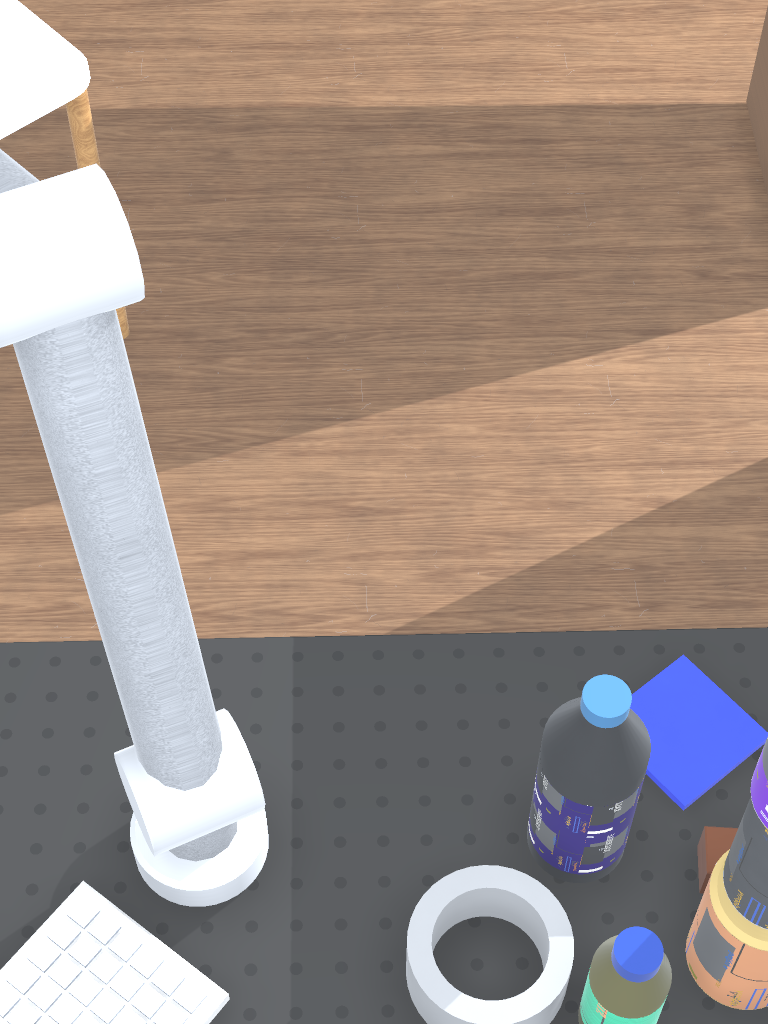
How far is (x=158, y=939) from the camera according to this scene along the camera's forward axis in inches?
44.82

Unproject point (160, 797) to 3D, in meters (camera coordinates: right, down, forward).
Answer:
(-0.140, 0.179, 1.071)

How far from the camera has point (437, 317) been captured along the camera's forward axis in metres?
2.385

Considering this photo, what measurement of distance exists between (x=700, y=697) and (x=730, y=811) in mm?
89

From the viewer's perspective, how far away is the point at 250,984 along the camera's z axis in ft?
3.717

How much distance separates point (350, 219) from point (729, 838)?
1515mm

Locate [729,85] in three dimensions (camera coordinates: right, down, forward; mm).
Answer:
(541, -668, 2672)

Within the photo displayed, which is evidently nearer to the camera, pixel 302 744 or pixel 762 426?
pixel 302 744

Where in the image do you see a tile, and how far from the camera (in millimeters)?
[693, 731], 1236 millimeters

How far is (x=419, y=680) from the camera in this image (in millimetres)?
1269

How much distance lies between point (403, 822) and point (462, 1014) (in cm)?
16.5

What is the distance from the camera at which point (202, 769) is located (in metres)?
1.070

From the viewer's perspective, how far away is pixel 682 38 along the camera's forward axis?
273.8 centimetres

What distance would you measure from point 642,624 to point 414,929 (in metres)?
1.038

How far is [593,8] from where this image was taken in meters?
2.781

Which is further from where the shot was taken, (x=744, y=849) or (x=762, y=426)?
(x=762, y=426)

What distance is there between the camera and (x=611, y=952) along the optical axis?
1.041 m
